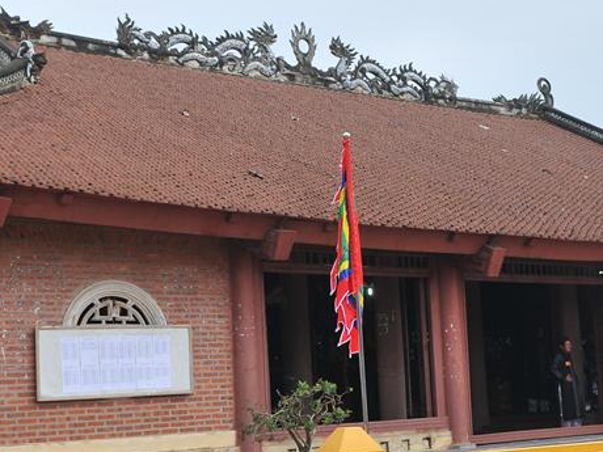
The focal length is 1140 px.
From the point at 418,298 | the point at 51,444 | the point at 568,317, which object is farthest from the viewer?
the point at 568,317

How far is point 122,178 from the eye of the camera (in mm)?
11011

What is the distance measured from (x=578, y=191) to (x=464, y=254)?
3.44 meters

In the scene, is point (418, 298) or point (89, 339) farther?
point (418, 298)

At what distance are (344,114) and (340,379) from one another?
4.03 metres

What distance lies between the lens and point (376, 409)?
15.6 meters

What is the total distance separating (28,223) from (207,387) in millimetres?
2462

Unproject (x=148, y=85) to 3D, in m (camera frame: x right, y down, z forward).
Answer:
(-2.00, -1.84, 15.02)

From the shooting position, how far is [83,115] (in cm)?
1287

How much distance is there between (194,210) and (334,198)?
1804 mm

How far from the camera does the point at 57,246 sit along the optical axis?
1095 centimetres

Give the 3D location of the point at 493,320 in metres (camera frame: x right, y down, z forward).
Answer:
(3.37, 1.66, 19.79)

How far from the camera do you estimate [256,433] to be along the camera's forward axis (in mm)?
11503

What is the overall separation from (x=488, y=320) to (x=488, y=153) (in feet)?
13.4

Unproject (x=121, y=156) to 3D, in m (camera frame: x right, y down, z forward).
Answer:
(-1.85, -0.71, 11.76)

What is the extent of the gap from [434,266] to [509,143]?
506 cm

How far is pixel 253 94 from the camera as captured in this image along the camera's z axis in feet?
52.9

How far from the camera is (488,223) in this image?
1313 centimetres

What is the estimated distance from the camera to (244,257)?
12.1 meters

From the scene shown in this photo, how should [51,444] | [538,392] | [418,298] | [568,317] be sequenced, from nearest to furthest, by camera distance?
[51,444]
[418,298]
[568,317]
[538,392]

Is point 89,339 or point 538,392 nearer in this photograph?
point 89,339

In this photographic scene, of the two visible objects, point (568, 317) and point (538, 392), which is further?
point (538, 392)

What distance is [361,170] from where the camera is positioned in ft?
45.7
